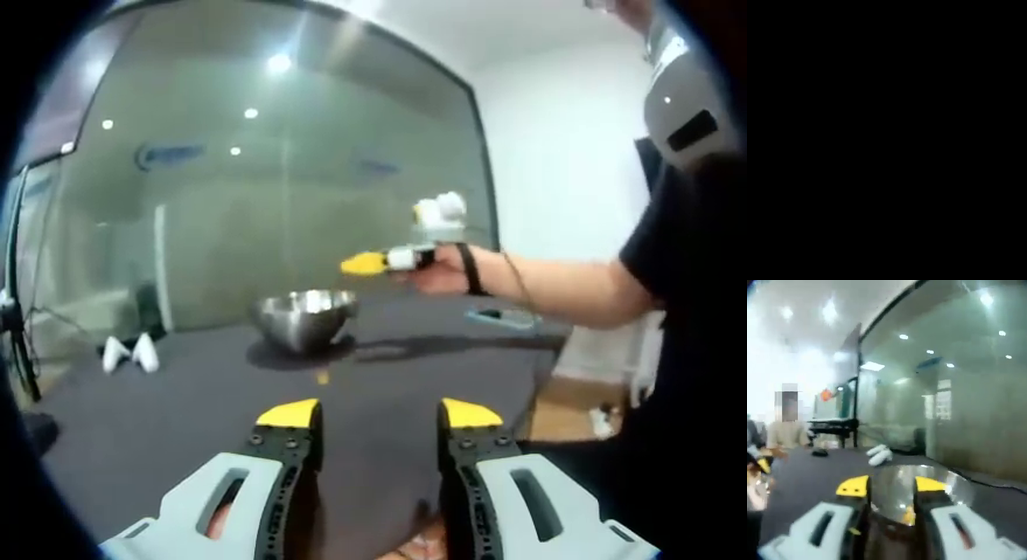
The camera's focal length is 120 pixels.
Depth-wise, the spot at pixel (x=797, y=377) or the bowl at (x=957, y=488): which comes first? Tell me briefly.
Answer: The bowl at (x=957, y=488), it seems.
Depth-wise, the spot at pixel (x=885, y=478) or the spot at pixel (x=823, y=399): which comes first? Tell me briefly.
Answer: The spot at pixel (x=885, y=478), it seems.
Depth-wise, the spot at pixel (x=808, y=343) or the spot at pixel (x=849, y=492): which comes first? Tell me briefly.
Answer: The spot at pixel (x=849, y=492), it seems.
Depth-wise, the spot at pixel (x=918, y=472) or the spot at pixel (x=926, y=382): which comes first? Tell me briefly.
Answer: The spot at pixel (x=918, y=472), it seems.
How far is it from the bowl at (x=957, y=488) over to the spot at pixel (x=849, y=492)? Tell me briefly.
Answer: Best guess: 0.222 m.
